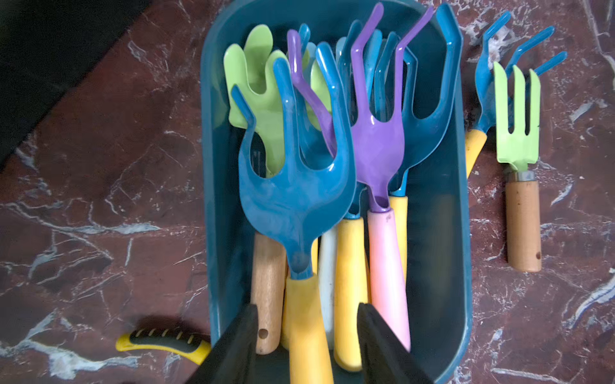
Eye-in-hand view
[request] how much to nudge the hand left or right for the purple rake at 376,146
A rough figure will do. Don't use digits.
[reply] Right by five centimetres
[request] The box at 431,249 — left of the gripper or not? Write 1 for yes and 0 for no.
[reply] 0
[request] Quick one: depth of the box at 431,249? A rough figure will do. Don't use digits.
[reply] Seventeen centimetres
